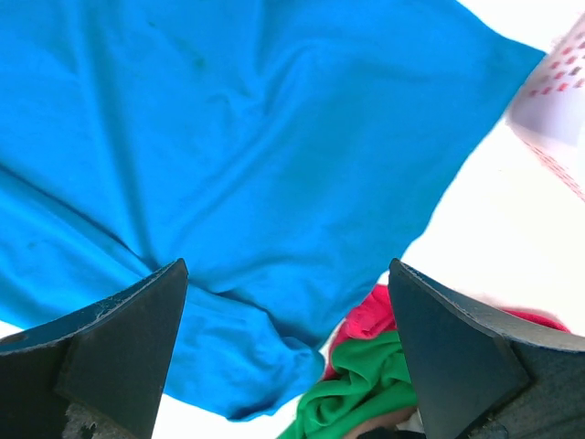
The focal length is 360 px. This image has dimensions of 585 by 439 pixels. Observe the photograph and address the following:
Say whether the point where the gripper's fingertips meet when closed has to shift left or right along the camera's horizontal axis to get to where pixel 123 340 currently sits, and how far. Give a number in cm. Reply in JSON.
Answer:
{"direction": "left", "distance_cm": 4.2}

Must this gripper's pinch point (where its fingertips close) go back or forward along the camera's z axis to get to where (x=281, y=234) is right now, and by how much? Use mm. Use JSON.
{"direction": "forward", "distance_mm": 111}

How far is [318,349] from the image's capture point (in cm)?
29.9

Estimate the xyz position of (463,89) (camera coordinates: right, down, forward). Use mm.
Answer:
(119, -90, 243)

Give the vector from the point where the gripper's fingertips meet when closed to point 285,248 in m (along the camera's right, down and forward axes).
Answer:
(-0.002, 0.000, 0.116)

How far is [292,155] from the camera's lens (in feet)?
0.79

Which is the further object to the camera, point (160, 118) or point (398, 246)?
point (398, 246)

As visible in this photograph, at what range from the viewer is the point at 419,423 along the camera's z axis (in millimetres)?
240

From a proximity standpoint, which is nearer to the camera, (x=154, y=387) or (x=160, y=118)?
(x=154, y=387)

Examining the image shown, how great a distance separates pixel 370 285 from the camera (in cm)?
28.2

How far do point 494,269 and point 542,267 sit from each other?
0.155 feet

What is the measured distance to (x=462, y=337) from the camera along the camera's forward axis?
0.09m

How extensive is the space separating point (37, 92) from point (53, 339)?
0.19 meters

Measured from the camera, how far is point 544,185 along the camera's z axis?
0.28 metres

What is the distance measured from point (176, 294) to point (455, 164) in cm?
21.8

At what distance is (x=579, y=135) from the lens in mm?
175

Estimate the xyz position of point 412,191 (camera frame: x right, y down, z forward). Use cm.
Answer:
(9.0, -2.1, 26.4)

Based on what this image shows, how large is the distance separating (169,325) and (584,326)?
39.4cm

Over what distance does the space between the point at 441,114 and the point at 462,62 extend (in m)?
0.04

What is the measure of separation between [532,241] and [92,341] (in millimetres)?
329

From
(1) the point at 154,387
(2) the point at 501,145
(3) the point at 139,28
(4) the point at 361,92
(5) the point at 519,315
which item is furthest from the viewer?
(5) the point at 519,315

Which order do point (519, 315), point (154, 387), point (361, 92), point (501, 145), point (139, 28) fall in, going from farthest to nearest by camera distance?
point (519, 315), point (501, 145), point (361, 92), point (139, 28), point (154, 387)

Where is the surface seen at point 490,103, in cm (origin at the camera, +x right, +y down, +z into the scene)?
(14.0, -8.2, 24.8)

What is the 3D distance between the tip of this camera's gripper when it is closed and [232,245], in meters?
0.12

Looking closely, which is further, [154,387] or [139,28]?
[139,28]

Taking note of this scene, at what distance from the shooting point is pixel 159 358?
0.12 metres

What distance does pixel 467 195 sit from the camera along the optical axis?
272 mm
